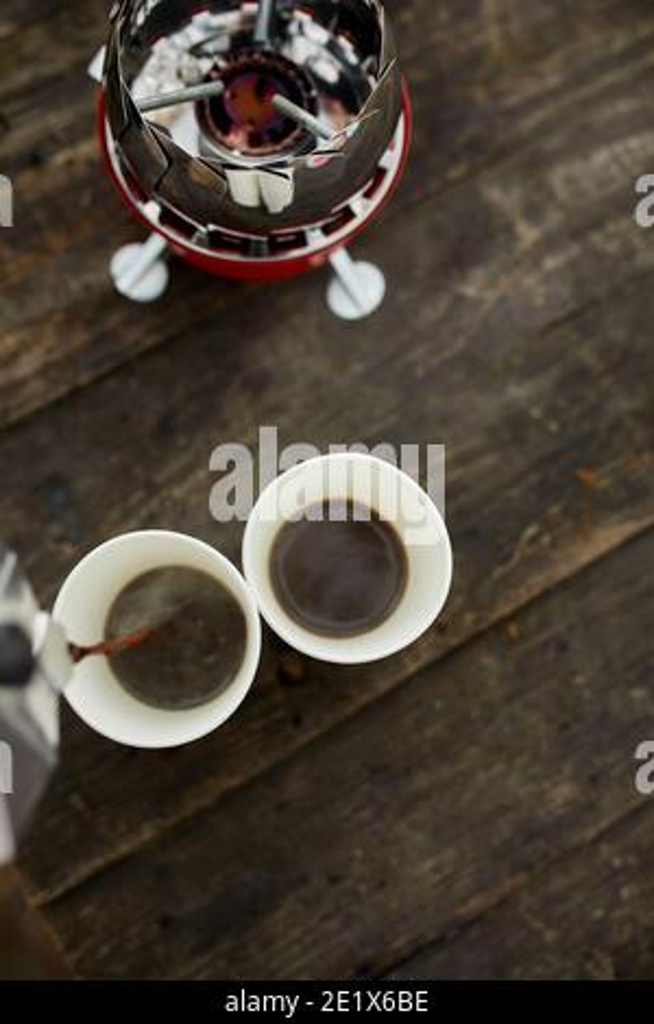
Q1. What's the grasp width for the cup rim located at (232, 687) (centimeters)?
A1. 7.9cm.

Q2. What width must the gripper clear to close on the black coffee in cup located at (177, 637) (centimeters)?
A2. 5.7cm.

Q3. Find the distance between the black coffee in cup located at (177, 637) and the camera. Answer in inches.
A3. 27.7in.

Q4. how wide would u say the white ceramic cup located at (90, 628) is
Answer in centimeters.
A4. 8.1cm.

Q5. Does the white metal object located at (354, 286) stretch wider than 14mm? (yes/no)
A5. Yes.

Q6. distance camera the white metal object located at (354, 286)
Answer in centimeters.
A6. 72.5cm.

